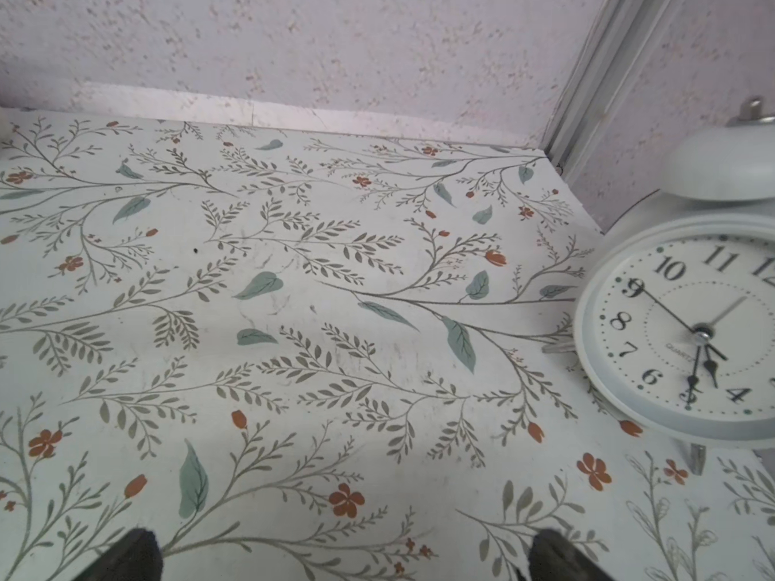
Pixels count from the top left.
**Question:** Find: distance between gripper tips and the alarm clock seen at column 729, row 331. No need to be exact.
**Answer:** 19 cm, roughly.

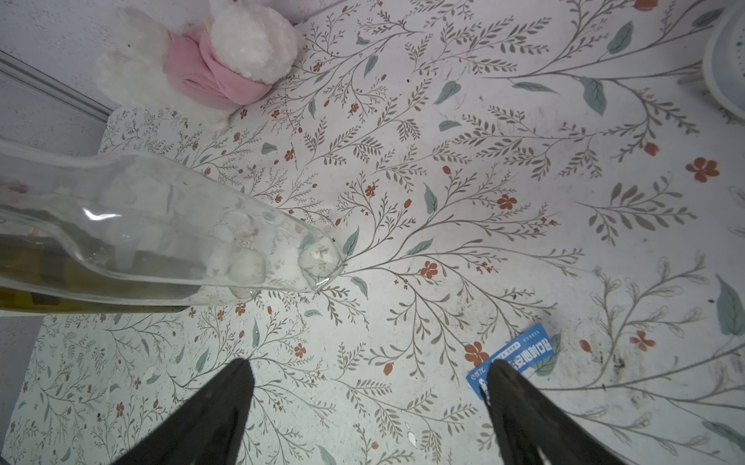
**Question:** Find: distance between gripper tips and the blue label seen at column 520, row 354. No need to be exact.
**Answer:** 17 cm, roughly.

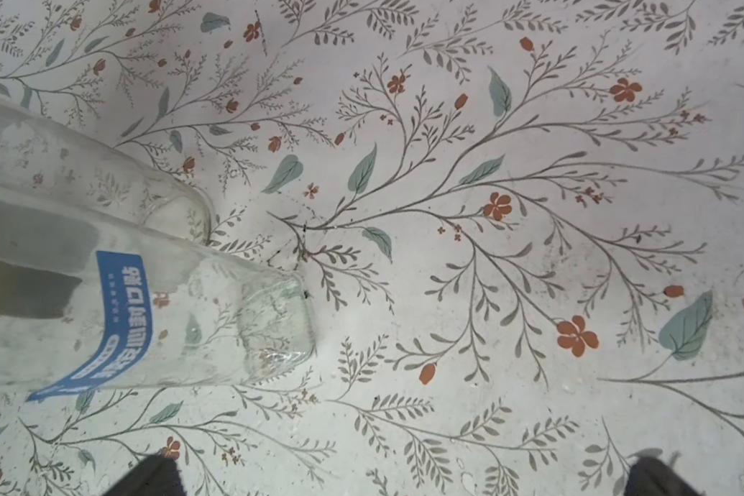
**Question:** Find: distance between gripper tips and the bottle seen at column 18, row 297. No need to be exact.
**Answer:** 14 cm, roughly.

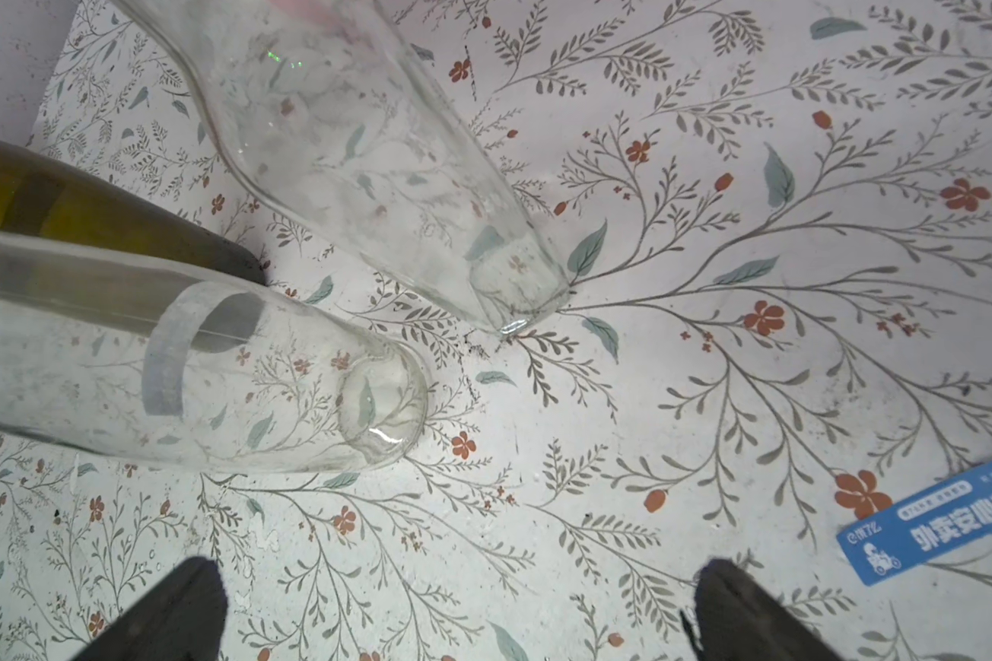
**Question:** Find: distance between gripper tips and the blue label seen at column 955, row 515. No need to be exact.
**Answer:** 22 cm, roughly.

